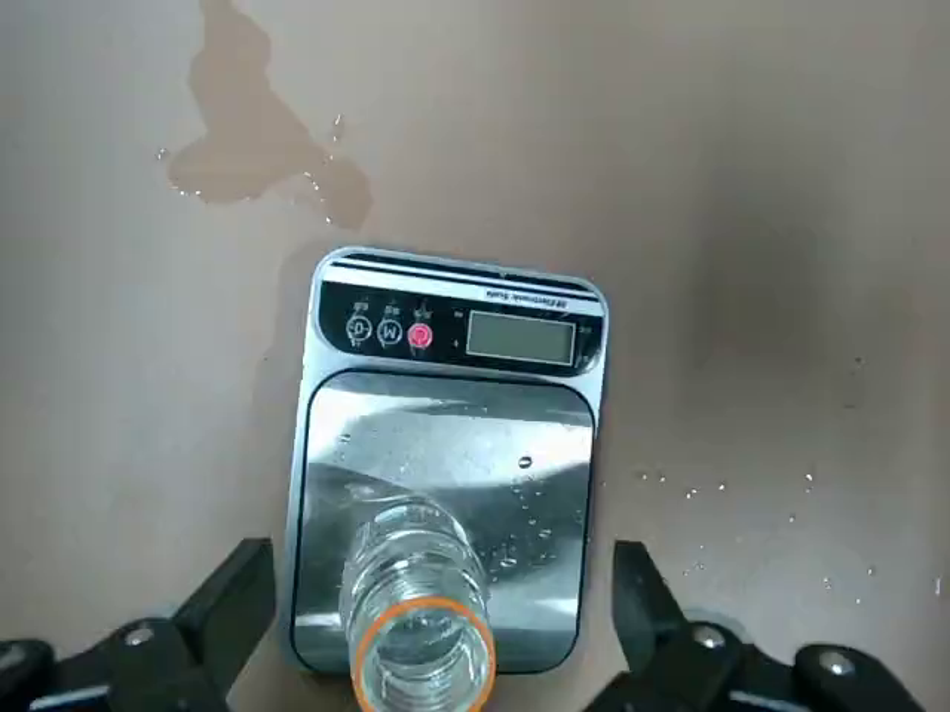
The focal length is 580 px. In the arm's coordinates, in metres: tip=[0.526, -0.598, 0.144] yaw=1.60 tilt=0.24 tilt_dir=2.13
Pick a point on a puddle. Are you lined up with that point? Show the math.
Puddle: at (248, 135)
Where the gripper would land: (414, 473)
Gap right in the picture: about -0.077 m
Gap up in the picture: about 0.162 m
Picture right, in the arm's axes = (cos(yaw), sin(yaw)) = (cos(1.60), sin(1.60)) = (-0.029, 1.000)
Picture up, in the arm's axes = (-sin(yaw), cos(yaw)) = (-1.000, -0.029)
Move = gap right * picture right + gap up * picture up = -0.077 * (-0.029, 1.000) + 0.162 * (-1.000, -0.029) = (-0.160, -0.082) m
Goal = tip + move = (0.526, -0.598) + (-0.160, -0.082) = (0.366, -0.680) m
Length of the move = sqrt((-0.160)^2 + (-0.082)^2) = 0.180 m
Lined up (within 0.02 m)? 0.180 >= 0.02, so no
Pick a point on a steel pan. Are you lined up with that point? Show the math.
Steel pan: at (514, 445)
Where the gripper would land: (414, 473)
Gap right in the picture: about 0.047 m
Gap up in the picture: about 0.012 m
Picture right, in the arm's axes = (cos(yaw), sin(yaw)) = (cos(1.60), sin(1.60)) = (-0.029, 1.000)
Picture up, in the arm's axes = (-sin(yaw), cos(yaw)) = (-1.000, -0.029)
Move = gap right * picture right + gap up * picture up = 0.047 * (-0.029, 1.000) + 0.012 * (-1.000, -0.029) = (-0.013, 0.047) m
Goal = tip + move = (0.526, -0.598) + (-0.013, 0.047) = (0.513, -0.551) m
Length of the move = sqrt((-0.013)^2 + 0.047^2) = 0.049 m
Lined up (within 0.02 m)? 0.049 >= 0.02, so no
